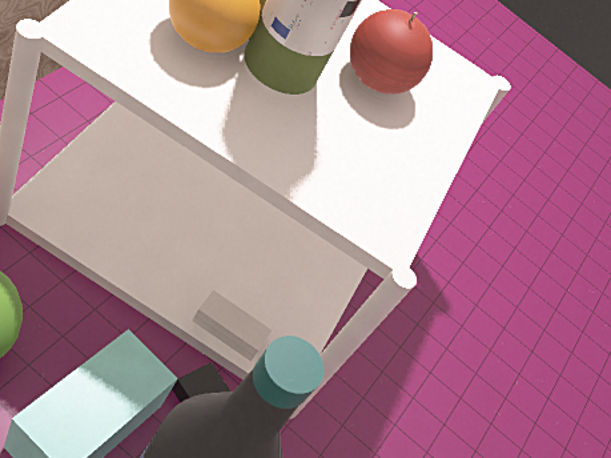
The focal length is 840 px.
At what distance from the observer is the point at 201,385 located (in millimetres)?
688

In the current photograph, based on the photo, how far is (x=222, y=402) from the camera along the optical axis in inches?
17.44

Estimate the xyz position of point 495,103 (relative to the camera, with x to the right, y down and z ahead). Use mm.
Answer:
(170, -112, 755)

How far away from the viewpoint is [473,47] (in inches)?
46.06

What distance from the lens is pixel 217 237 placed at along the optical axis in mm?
791

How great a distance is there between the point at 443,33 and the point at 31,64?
70.7cm

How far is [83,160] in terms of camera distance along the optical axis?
2.569 feet

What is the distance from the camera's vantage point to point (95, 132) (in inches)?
31.81

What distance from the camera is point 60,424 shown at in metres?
0.592

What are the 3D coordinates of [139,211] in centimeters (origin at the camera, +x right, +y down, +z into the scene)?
(-15.2, -1.6, 77.4)

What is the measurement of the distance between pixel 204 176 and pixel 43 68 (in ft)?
2.591

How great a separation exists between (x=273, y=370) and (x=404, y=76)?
0.319 meters

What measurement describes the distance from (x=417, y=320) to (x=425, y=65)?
296 mm

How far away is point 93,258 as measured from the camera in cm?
72.6
